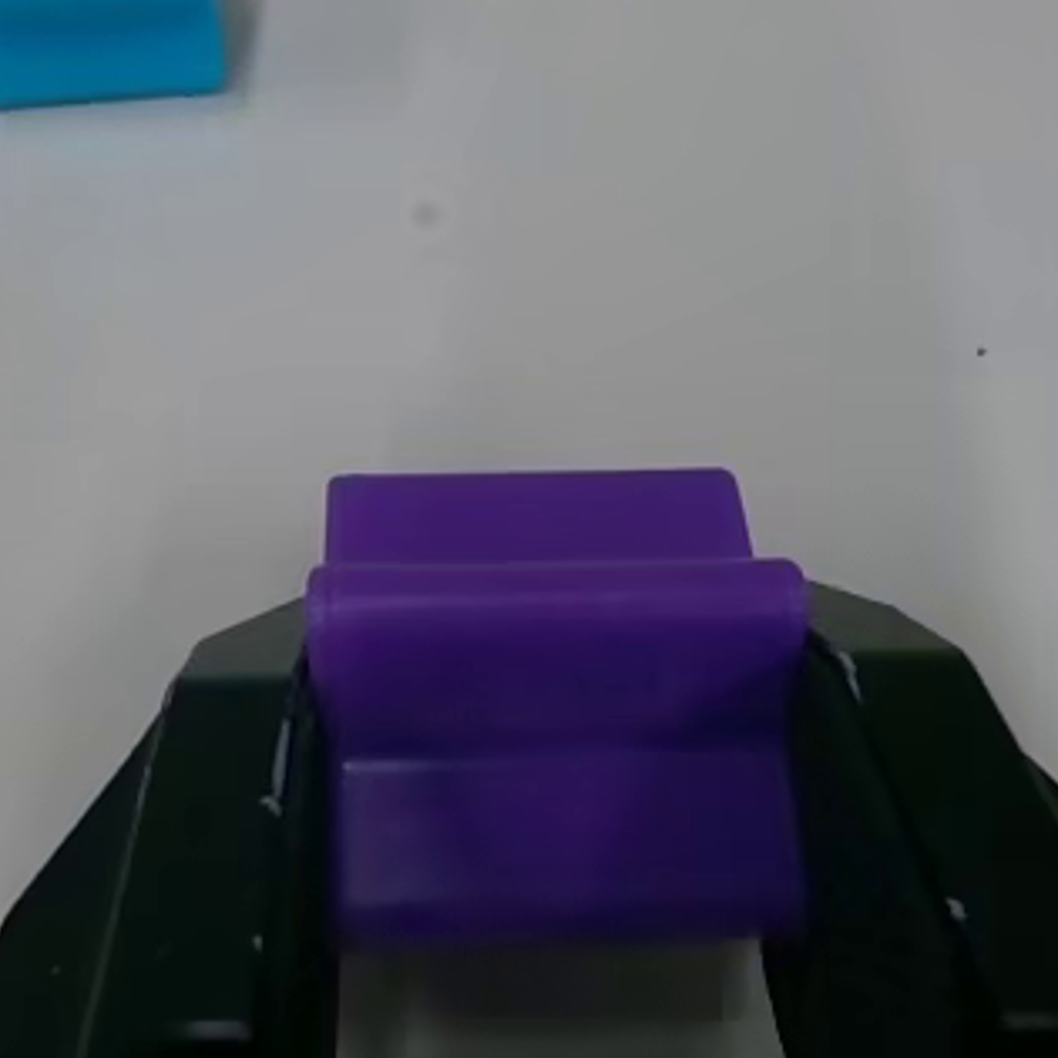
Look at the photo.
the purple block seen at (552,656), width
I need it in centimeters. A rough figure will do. 3 cm
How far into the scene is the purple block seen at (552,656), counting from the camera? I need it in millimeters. 78 mm
